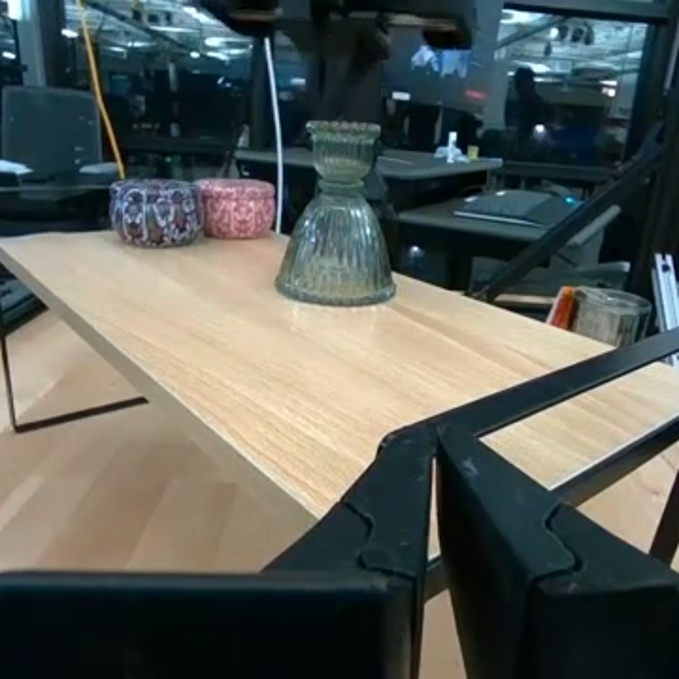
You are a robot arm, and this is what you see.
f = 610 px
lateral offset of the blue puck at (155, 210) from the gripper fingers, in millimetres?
Left: 155 mm.
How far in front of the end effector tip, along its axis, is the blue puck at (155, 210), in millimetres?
315 mm.
